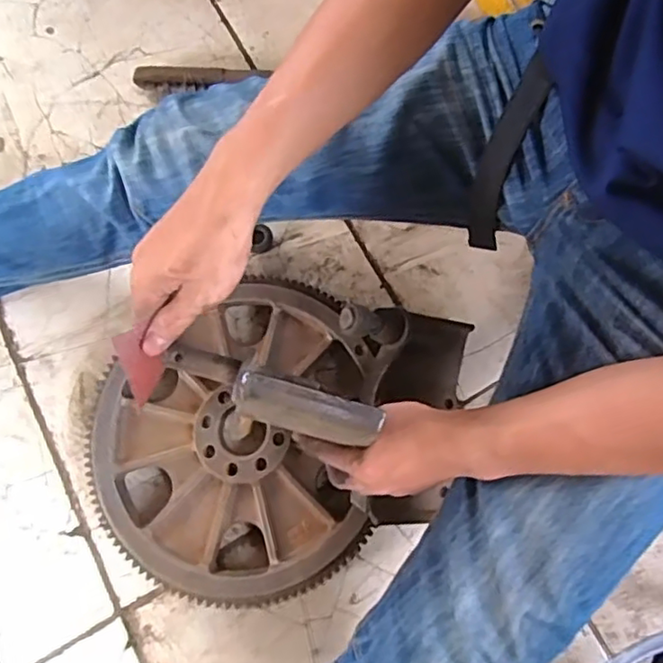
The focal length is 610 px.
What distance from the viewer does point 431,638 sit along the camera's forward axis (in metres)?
0.456

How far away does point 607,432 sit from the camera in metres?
0.380

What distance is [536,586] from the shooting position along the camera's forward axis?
43.4cm

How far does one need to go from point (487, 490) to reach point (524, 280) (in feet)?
1.002

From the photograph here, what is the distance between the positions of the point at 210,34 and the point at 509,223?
0.525 metres

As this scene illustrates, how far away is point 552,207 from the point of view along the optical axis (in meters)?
0.414

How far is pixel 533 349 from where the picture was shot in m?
0.473

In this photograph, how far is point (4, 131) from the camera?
77.7 centimetres

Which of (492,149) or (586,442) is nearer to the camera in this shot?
(586,442)

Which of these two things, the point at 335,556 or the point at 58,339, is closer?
the point at 335,556

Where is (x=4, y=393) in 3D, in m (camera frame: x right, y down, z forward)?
(-0.361, 0.063, 0.725)

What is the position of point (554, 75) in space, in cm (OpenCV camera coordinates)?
(15.5, -17.7, 38.9)

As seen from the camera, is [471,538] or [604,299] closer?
[604,299]

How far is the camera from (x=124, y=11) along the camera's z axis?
0.787m

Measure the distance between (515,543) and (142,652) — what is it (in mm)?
435

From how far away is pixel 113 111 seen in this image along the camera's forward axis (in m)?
0.768

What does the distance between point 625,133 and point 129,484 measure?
0.598 metres

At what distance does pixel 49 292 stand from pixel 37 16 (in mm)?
377

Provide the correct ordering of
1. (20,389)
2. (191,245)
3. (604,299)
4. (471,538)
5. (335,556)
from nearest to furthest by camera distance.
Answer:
(191,245) → (604,299) → (471,538) → (335,556) → (20,389)

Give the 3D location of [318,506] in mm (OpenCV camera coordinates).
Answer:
(-10, 172, 646)

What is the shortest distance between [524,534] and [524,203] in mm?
238

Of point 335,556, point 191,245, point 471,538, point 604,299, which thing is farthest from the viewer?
point 335,556

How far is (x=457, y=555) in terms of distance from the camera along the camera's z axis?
1.525 feet
